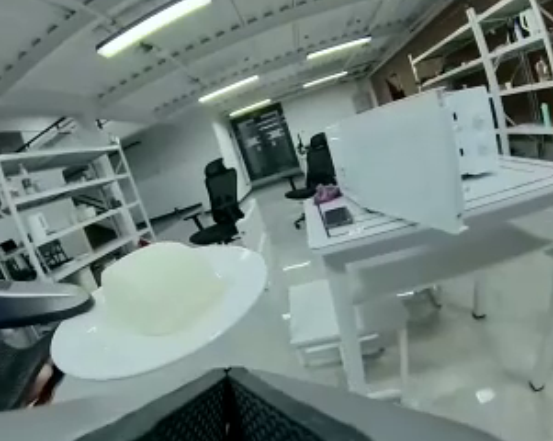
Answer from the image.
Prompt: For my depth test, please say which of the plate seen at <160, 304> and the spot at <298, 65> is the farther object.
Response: My answer is the spot at <298, 65>.

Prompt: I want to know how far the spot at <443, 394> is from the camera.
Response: Somewhere near 90.7 centimeters.

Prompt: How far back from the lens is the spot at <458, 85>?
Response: That's 383.8 centimeters.

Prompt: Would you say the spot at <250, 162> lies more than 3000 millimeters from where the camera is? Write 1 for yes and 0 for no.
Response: 1

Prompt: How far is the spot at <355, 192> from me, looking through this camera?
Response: I'd estimate 80.6 centimeters.

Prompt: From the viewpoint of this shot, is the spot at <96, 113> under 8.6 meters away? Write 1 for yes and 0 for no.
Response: 1

